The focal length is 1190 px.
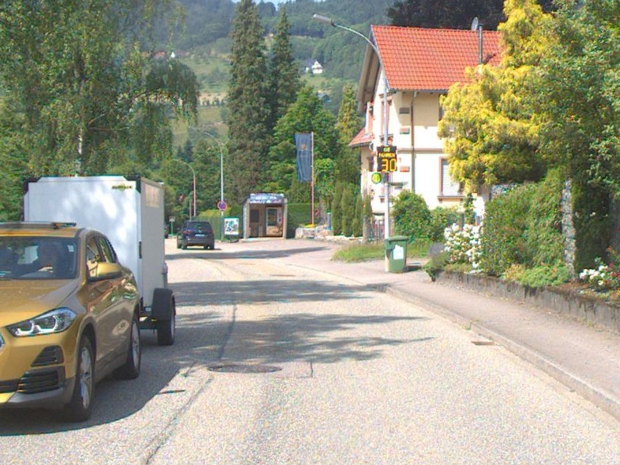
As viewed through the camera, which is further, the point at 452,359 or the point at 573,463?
the point at 452,359

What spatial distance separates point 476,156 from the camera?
2723 cm

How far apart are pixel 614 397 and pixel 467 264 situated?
17.1 metres

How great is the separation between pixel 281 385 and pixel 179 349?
369 centimetres

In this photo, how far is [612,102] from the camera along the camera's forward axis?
16.7 m

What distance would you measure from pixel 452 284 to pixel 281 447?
64.7 feet

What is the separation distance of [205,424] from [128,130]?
43.3 meters

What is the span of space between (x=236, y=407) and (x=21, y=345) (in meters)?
1.94

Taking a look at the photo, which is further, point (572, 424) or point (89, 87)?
point (89, 87)

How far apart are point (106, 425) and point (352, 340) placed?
697 centimetres

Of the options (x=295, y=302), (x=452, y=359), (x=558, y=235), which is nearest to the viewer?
(x=452, y=359)

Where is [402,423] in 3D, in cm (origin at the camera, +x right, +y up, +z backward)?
(73, -143, -938)

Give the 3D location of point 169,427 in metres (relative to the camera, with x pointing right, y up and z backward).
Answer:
(-1.06, -1.42, -9.18)

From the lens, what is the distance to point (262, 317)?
2008 centimetres

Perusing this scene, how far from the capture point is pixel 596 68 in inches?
649

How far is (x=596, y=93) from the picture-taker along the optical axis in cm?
1628

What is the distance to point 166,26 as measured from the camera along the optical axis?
48742 millimetres

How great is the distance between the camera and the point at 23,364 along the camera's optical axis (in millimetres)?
9254

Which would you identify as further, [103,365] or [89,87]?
[89,87]

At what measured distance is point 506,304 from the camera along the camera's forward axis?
21043 mm

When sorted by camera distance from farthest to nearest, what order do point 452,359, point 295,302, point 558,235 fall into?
1. point 295,302
2. point 558,235
3. point 452,359

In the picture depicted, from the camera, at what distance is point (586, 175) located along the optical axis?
61.5ft

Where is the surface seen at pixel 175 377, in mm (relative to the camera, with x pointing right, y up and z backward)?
(-1375, -1411, -12278)
